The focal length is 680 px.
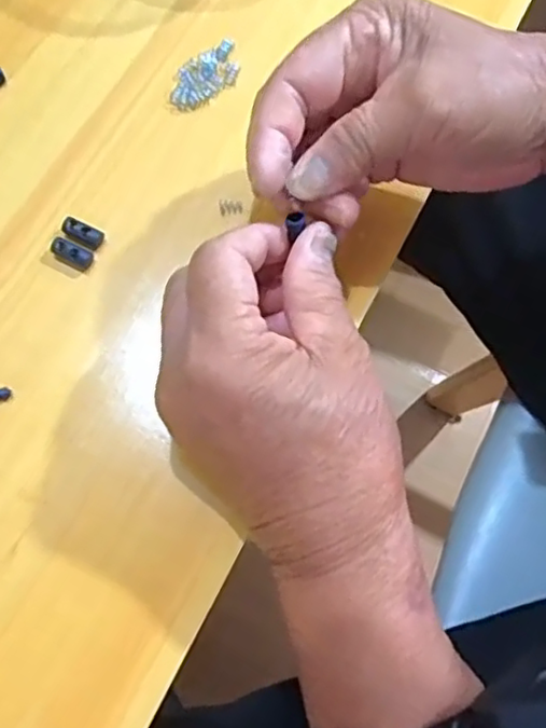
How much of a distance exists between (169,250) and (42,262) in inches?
2.27

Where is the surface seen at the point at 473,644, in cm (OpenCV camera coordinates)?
(10.4, 14.5, 36.2)

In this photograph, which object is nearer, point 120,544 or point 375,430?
point 375,430

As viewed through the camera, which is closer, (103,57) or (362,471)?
(362,471)

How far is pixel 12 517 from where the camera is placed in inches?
10.77

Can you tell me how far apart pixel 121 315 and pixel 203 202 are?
0.07 meters

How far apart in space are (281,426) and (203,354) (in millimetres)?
35

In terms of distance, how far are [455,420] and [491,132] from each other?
1.994 ft

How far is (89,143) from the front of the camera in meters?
0.33

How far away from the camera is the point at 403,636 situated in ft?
0.72

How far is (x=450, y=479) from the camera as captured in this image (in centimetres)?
80.8

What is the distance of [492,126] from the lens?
0.24 metres

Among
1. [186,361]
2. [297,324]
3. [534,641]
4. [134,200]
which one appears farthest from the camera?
[534,641]

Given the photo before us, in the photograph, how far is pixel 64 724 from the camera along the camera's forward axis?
0.25 meters

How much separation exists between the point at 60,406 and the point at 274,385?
4.47 inches

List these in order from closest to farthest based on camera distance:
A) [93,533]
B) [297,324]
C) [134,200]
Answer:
[297,324] → [93,533] → [134,200]

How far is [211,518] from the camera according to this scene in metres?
0.28

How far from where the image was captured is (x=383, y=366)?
0.82 m

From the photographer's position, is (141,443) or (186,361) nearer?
(186,361)

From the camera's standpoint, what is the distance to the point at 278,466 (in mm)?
226

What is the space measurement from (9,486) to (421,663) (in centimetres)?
17.1

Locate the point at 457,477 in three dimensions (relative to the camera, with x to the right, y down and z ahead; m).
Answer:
(0.214, 0.131, 0.807)

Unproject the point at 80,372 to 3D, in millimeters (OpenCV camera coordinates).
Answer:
(-84, 4, 293)
